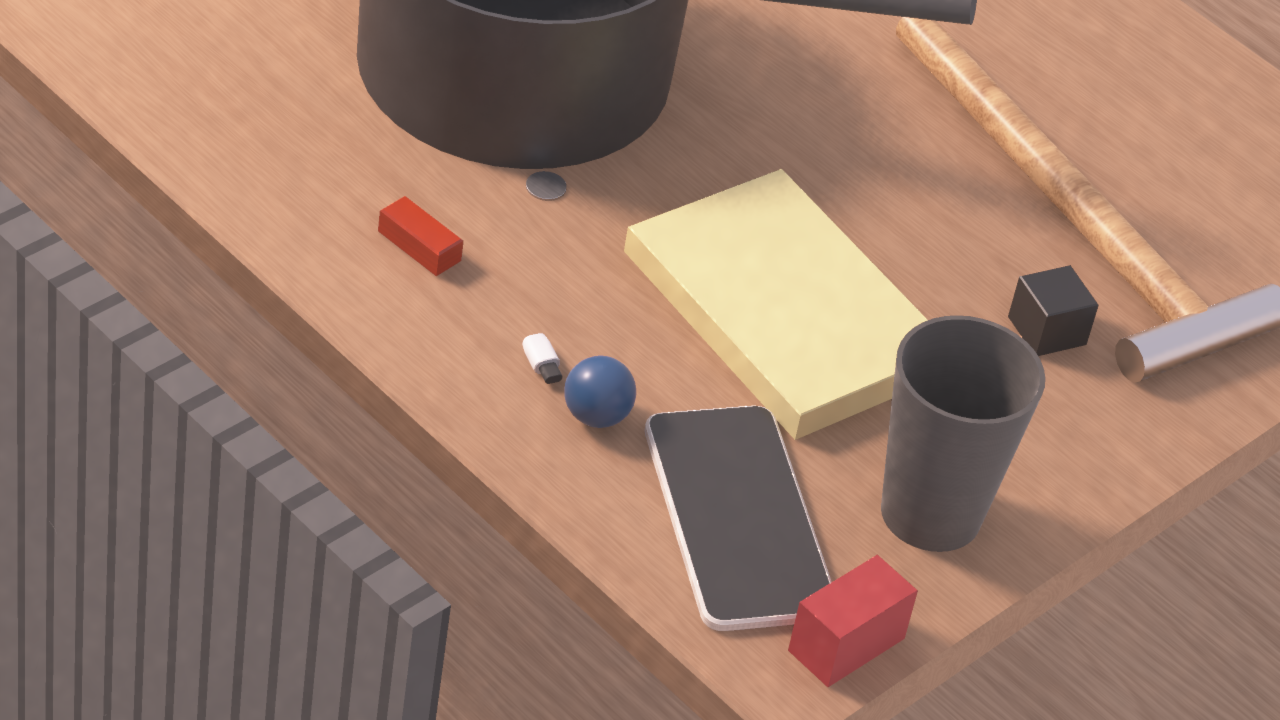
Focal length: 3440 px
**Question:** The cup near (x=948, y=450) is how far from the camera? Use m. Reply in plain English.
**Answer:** Estimated at 1.81 metres.

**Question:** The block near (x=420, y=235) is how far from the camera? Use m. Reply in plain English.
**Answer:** Estimated at 1.97 metres.

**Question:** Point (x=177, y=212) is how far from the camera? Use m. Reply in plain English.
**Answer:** Estimated at 2.00 metres.

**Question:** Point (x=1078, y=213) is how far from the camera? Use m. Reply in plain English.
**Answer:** Estimated at 2.06 metres.

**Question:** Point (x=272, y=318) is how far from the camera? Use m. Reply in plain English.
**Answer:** Estimated at 1.97 metres.

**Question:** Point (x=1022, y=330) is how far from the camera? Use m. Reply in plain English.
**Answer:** Estimated at 2.00 metres.

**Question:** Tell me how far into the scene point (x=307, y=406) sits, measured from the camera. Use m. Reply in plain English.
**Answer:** That's 3.09 metres.

